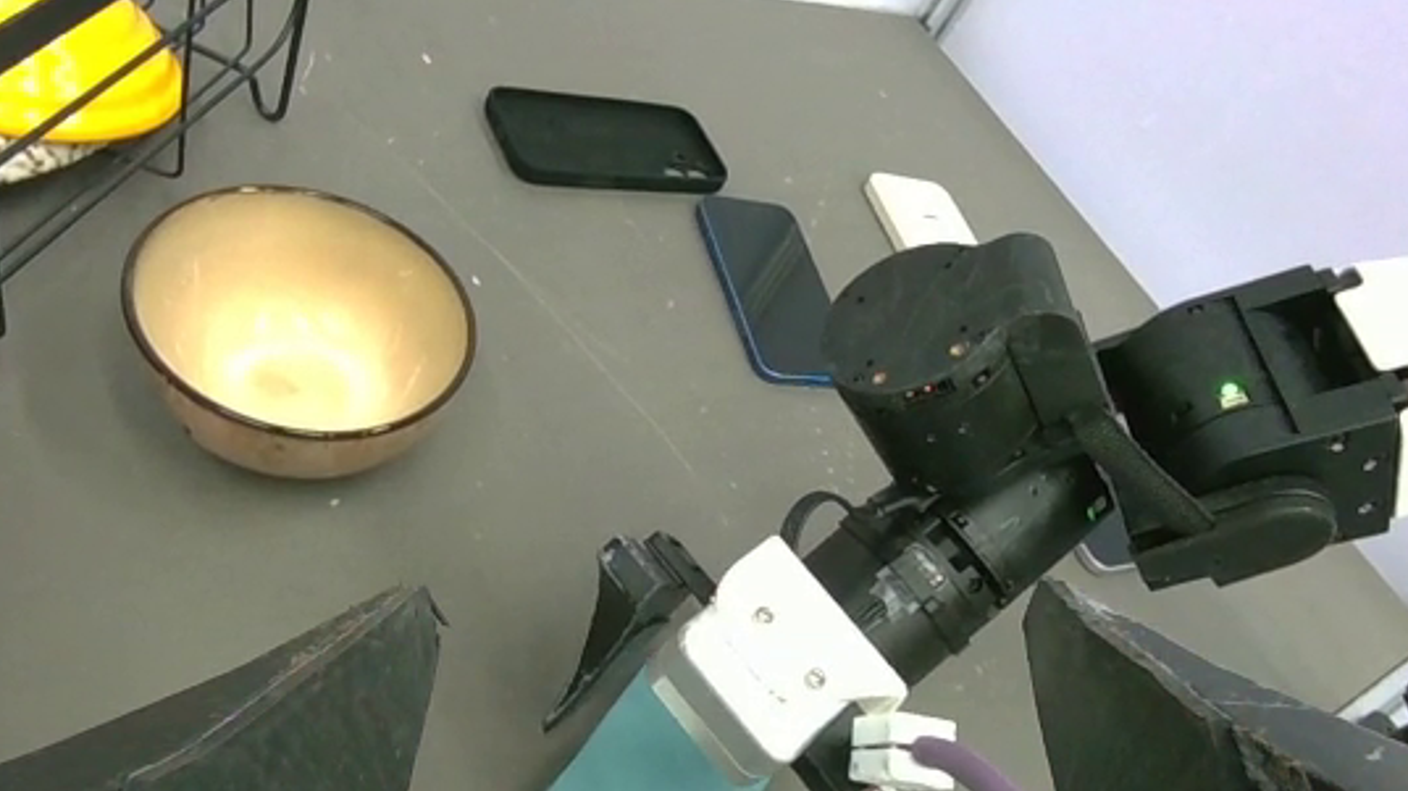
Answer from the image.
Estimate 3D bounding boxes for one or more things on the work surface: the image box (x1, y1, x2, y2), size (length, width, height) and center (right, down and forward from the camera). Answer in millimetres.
1. beige bowl: [123, 187, 475, 478]; [129, 126, 65]; [-167, -15, 423] mm

